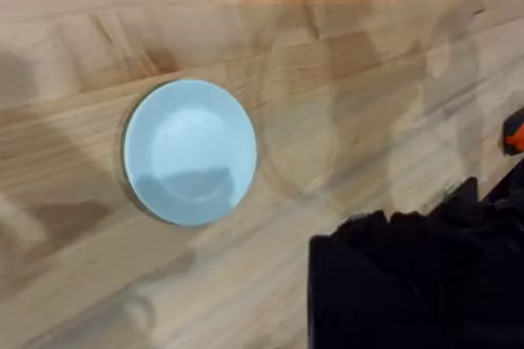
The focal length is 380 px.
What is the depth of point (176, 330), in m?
0.317
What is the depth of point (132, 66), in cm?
27.0
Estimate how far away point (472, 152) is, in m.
0.695
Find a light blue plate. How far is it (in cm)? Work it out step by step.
Location: (191, 152)
Opposite edges: (189, 80), (189, 225)
Apparent span = 225 - 80 = 145 px
Real span ≈ 11.4 cm
Distance = focal length * real span / apparent span = 380 * 11.4 / 145 = 29.9 cm
